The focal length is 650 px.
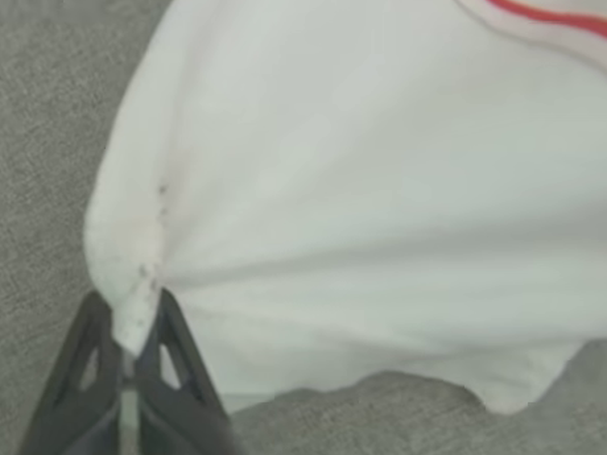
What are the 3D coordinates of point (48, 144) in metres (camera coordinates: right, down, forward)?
(-0.059, -0.020, 0.143)

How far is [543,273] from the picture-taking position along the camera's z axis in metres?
0.15

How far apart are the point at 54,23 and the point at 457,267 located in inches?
4.13

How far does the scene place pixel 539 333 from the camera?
0.15 metres

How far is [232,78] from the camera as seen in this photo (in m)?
0.13

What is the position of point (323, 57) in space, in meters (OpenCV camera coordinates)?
(0.003, -0.035, 0.142)

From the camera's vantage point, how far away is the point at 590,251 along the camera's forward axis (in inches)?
6.08

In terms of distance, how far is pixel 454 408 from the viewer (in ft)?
0.52

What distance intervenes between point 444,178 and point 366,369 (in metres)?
0.04

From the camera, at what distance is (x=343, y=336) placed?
13.6 centimetres

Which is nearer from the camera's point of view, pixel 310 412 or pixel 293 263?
pixel 293 263

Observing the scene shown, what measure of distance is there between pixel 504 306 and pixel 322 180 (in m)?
0.05

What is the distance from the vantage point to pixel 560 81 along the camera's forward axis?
153mm

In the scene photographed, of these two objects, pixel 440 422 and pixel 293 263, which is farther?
pixel 440 422

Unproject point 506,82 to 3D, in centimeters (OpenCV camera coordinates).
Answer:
(4.0, -3.0, 15.3)

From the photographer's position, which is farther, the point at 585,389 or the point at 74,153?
the point at 585,389

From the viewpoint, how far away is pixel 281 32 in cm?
13.7

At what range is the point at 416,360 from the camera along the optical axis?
15.1cm

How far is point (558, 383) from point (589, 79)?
0.216 ft

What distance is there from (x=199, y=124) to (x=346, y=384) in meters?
0.07

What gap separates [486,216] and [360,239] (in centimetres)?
2.6
